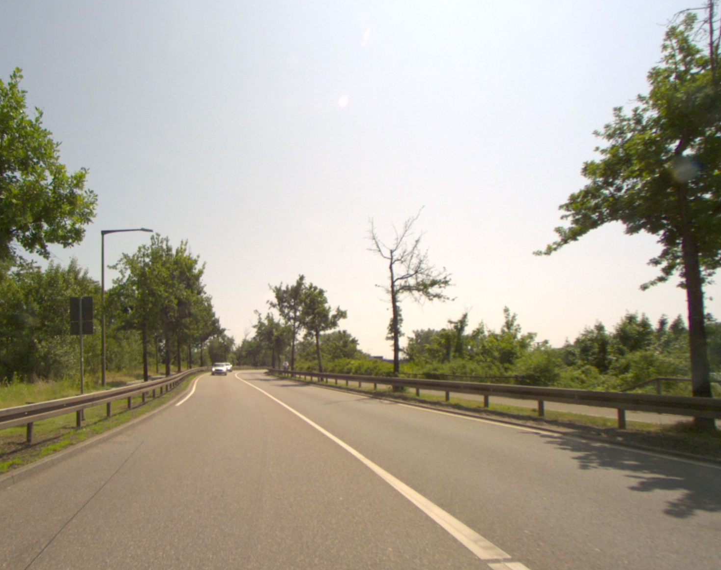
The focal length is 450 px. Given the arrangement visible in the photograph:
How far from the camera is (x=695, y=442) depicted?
28.2ft

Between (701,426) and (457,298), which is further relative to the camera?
(457,298)

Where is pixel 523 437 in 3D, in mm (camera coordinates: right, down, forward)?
(3175, 3132, 9696)

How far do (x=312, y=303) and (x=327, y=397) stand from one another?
12723mm

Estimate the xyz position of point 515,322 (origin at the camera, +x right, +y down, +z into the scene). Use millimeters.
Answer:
(7466, 2091, 25228)

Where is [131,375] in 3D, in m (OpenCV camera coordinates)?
(-18.12, 6.87, 32.05)

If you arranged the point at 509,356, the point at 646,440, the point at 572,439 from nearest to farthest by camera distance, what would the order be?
the point at 646,440, the point at 572,439, the point at 509,356

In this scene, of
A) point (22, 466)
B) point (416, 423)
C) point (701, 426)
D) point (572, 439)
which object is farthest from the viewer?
point (416, 423)

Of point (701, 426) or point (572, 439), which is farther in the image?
point (572, 439)

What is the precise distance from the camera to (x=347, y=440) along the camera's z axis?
884 cm

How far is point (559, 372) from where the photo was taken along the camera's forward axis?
17567 millimetres

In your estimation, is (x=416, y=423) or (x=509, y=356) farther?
(x=509, y=356)

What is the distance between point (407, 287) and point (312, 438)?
1331 cm

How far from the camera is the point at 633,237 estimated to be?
10.2 m

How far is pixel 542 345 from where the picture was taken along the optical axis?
21303 millimetres

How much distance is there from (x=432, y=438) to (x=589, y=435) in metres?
2.71

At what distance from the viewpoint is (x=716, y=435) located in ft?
28.9

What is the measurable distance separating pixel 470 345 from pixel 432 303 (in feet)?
22.9

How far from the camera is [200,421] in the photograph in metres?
11.3

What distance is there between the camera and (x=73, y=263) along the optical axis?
22.6 m

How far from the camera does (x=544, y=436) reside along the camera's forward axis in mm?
9811

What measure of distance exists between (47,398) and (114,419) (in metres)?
6.14

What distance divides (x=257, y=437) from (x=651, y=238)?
880cm
